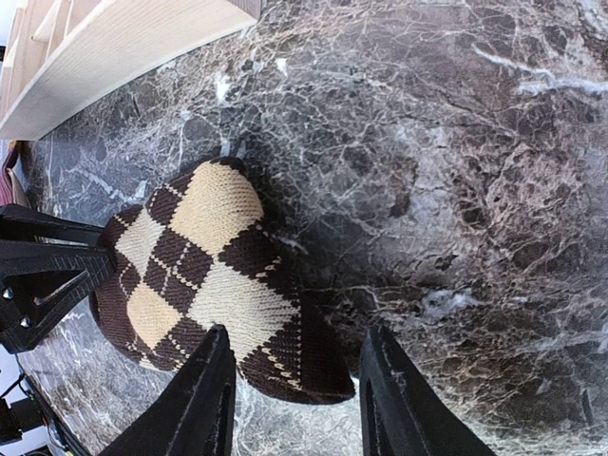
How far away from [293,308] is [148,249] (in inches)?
3.09

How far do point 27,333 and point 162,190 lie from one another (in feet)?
0.398

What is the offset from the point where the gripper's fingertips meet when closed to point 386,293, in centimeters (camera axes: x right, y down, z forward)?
(2.9, -0.9, 2.1)

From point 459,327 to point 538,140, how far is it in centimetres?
6.2

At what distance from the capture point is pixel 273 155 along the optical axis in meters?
0.119

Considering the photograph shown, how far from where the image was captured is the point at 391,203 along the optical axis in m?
0.098

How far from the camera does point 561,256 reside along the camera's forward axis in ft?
0.237

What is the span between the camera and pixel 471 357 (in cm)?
8.8

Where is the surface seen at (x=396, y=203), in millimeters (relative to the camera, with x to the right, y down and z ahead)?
(32, -8, 98)

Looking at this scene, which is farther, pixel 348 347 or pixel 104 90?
pixel 104 90

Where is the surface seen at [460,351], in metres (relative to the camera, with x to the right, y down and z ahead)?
(0.053, 0.039, 0.090)

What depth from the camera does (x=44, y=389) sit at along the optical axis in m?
0.401

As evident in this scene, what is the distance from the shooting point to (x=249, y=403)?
0.138 metres

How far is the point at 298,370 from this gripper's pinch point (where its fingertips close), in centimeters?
2.0

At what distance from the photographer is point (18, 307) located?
130mm

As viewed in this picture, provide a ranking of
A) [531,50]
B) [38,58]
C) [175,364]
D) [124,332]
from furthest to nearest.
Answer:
[38,58]
[124,332]
[175,364]
[531,50]

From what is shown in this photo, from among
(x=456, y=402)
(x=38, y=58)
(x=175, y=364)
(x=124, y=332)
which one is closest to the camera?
(x=456, y=402)

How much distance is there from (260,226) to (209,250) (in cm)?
2.1

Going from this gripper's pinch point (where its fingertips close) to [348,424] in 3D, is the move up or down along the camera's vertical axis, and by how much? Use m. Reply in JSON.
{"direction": "down", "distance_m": 0.048}

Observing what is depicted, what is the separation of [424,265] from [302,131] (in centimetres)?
6.1

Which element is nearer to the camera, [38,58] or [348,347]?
[348,347]

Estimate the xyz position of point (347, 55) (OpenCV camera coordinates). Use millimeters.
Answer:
(18, -60, 100)

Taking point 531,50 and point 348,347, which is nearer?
point 531,50

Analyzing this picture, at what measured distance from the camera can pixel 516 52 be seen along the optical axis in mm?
72

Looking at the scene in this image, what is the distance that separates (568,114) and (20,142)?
1.664ft

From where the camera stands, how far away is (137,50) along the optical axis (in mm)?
128

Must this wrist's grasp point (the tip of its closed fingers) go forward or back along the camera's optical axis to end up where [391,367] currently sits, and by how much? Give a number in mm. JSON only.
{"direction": "back", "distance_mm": 22}
